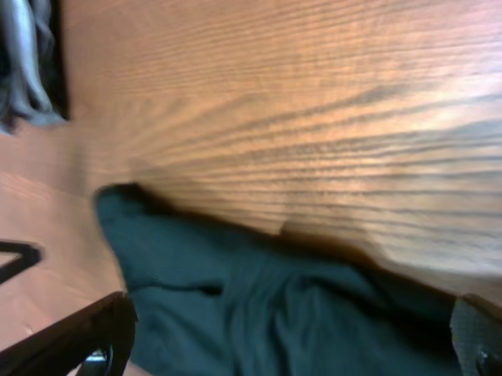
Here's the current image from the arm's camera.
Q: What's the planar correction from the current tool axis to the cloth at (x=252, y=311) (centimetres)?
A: Shift 2.9 cm left and 11.0 cm down.
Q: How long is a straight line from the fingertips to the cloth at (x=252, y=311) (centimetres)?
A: The cloth at (x=252, y=311) is 15.8 cm away.
